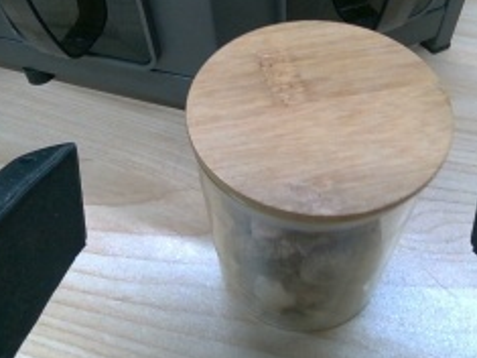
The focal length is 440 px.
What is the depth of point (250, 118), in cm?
11.2
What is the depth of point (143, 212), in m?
0.197
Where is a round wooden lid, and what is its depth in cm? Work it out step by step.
Location: (319, 108)
Endpoints: (187, 122), (451, 122)
Apparent span = 451 - 187 = 264 px
True span ~ 6.5 cm
Distance = focal length * true span / apparent span = 440 * 6.5 / 264 = 10.8 cm
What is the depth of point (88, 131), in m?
0.231
